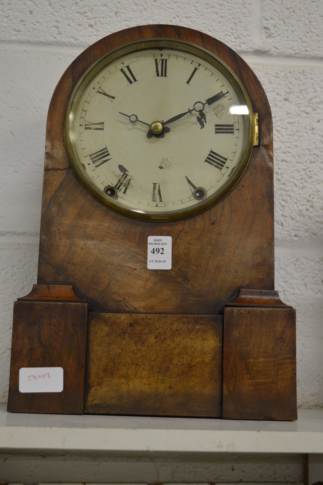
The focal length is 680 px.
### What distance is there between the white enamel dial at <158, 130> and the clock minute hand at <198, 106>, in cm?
About 5.1 cm.

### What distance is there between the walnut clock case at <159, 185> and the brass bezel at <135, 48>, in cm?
About 15.5 cm.

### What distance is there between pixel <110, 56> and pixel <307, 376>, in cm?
About 45.0 cm.

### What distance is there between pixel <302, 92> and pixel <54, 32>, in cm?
About 33.2 cm.

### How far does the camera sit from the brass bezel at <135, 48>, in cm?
About 74.3 cm.

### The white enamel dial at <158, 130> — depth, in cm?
About 72.5 cm.

